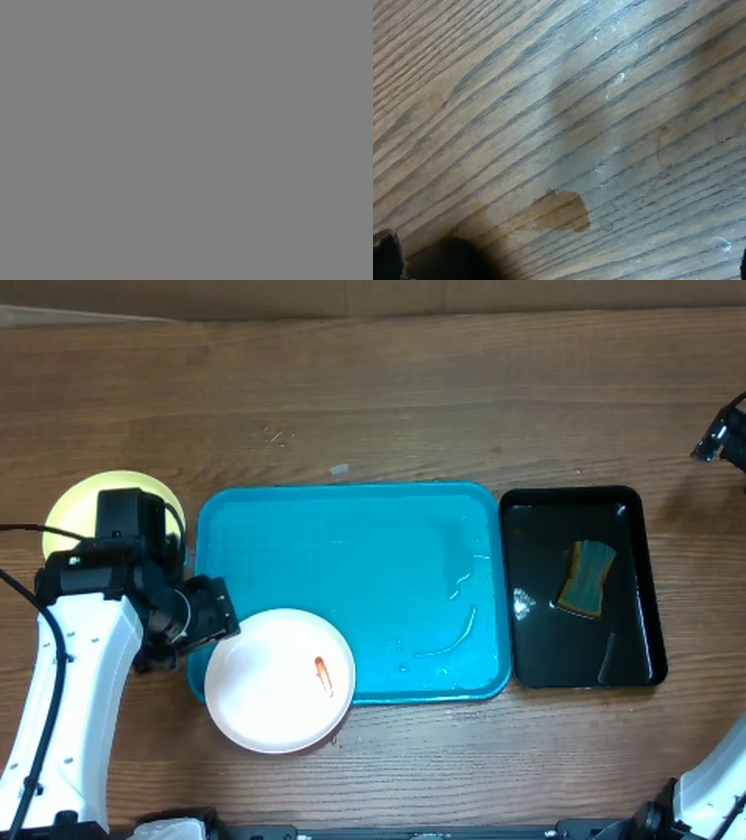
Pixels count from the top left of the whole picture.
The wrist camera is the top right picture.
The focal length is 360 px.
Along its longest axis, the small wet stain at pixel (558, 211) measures 3.7 cm.
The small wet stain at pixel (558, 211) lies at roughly 18.8 cm from the camera.
